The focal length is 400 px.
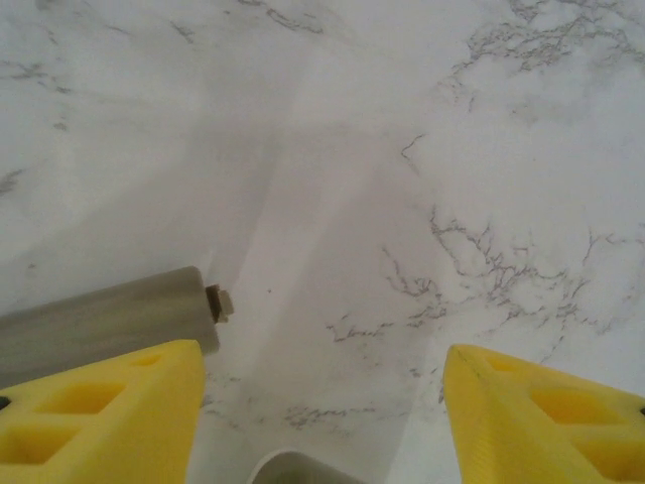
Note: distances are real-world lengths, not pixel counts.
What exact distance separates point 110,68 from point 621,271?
23.0 cm

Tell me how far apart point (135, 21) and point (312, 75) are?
0.06 metres

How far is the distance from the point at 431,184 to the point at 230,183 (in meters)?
0.08

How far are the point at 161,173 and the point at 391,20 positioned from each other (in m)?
0.10

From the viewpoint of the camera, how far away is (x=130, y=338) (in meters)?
0.10

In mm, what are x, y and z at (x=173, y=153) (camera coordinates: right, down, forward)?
(-42, -25, 112)

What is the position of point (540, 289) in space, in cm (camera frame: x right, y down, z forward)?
(9.3, 2.1, 16.7)

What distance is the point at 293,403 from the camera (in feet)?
0.39

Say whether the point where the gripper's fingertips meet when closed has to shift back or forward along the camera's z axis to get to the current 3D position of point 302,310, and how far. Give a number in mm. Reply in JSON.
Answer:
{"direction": "forward", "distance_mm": 28}

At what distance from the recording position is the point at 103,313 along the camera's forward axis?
0.10 meters

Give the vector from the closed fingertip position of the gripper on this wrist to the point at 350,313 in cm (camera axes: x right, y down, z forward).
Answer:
(0.9, -0.6, 3.4)

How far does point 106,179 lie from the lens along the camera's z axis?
0.343ft

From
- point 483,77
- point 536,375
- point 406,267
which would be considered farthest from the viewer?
point 483,77

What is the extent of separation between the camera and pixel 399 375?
135 millimetres

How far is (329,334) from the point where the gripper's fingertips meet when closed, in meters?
0.03

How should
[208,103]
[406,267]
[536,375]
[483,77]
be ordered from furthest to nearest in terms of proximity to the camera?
1. [483,77]
2. [406,267]
3. [208,103]
4. [536,375]

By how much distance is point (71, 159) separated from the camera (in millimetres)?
102

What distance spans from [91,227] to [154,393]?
54mm

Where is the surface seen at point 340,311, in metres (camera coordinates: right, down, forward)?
(0.006, 0.023, 0.128)

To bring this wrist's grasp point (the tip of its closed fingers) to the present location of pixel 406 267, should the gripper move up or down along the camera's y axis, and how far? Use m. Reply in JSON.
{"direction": "up", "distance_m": 0.020}

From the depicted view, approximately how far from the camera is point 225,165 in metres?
0.12

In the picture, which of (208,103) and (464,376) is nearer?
(464,376)

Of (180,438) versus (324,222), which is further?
(324,222)

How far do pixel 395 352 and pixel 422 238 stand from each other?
42 mm

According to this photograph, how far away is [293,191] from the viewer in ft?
0.41

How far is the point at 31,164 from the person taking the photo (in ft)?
0.32
